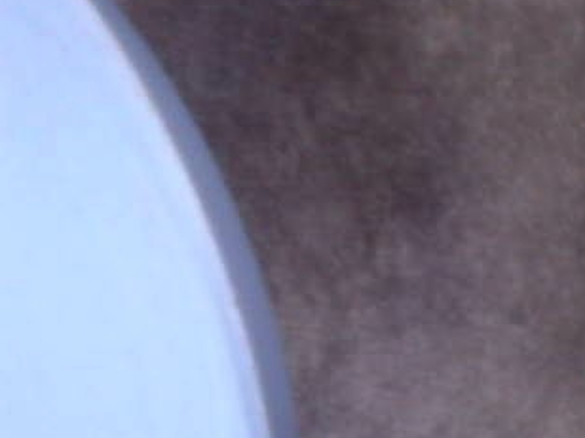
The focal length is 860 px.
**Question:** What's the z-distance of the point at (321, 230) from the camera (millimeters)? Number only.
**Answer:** 229

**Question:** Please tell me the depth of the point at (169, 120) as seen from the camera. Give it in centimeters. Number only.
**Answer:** 9.6

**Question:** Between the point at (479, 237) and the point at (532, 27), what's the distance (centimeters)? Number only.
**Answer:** 5.1

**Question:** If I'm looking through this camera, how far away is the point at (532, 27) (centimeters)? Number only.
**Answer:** 20.6

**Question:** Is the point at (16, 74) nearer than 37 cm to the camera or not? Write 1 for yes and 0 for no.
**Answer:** 1

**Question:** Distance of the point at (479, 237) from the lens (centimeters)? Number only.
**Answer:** 20.7

